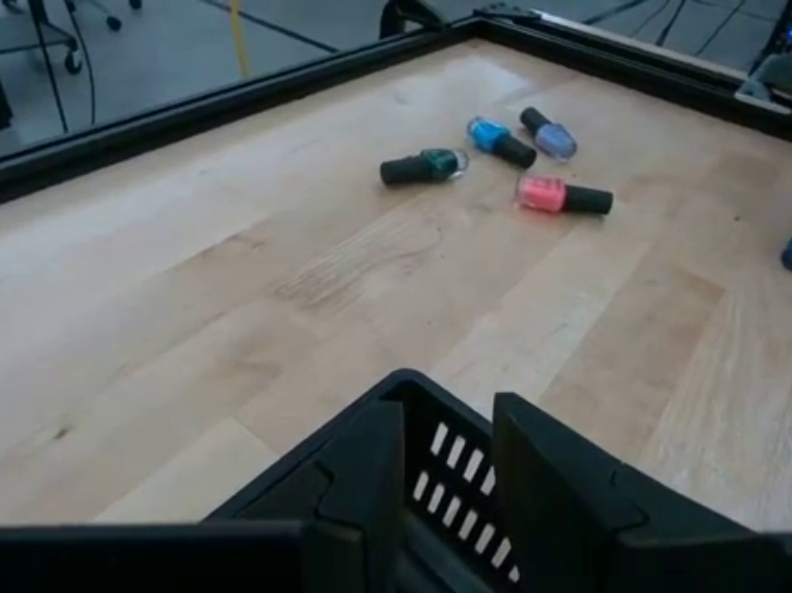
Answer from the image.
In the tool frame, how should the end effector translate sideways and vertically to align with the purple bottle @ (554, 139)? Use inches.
It's 4.4 inches right and 1.4 inches up in the gripper's frame.
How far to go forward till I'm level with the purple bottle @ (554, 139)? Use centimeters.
34.5 centimeters ahead.
